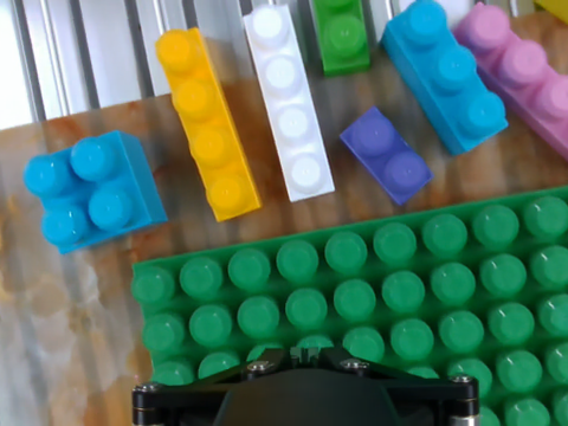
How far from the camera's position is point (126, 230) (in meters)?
0.348

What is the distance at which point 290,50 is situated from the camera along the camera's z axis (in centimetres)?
35.2

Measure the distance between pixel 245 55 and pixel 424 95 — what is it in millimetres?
128

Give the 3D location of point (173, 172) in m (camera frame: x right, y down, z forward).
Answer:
(-0.078, -0.029, 0.384)

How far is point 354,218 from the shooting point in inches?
14.76

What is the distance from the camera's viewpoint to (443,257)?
34.2 centimetres

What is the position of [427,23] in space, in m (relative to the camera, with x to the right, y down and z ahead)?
(0.084, -0.110, 0.309)

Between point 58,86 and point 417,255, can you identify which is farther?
point 58,86

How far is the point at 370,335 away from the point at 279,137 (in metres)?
0.141

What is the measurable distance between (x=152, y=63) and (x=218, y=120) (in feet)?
0.243

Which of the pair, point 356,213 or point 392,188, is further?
point 356,213

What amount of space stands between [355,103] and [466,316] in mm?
161

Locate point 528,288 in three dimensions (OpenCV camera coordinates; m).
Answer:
(0.157, 0.048, 0.338)

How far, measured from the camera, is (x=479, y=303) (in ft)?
1.122

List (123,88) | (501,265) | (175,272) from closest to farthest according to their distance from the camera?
1. (501,265)
2. (175,272)
3. (123,88)

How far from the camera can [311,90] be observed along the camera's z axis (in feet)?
1.230

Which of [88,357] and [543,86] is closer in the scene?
[543,86]

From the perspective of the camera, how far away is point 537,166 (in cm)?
36.4

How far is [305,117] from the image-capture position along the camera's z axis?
0.340 metres

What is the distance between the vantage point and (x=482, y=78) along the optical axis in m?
0.355

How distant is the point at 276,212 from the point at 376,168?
7.8 cm

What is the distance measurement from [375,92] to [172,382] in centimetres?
23.9

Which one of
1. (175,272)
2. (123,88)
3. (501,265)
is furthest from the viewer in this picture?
(123,88)
